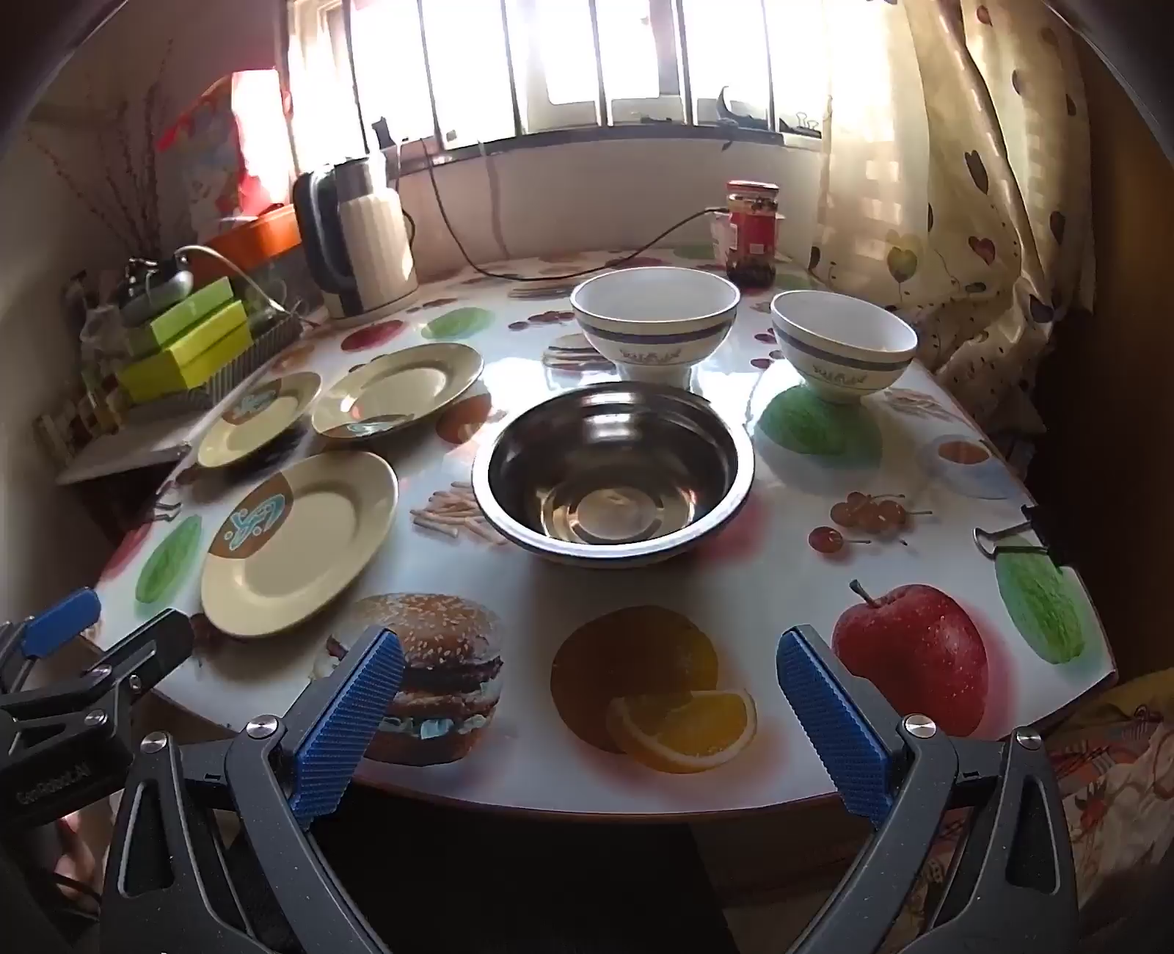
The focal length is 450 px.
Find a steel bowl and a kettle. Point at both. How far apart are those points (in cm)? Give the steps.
Steel bowl: pixel (613, 478), depth ≈ 24.0 cm
Kettle: pixel (364, 239), depth ≈ 46.4 cm
Offset across the image ≈ 44.4 cm
Depth offset = 46.4 - 24.0 = 22.4 cm
Total distance = sqrt(offset across the image^2 + depth offset^2) = sqrt(44.4^2 + 22.4^2) = 49.7 cm
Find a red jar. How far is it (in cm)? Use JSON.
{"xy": [753, 232], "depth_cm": 44.5}
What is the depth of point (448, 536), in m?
0.228
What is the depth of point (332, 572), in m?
0.208
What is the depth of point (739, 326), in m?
0.390
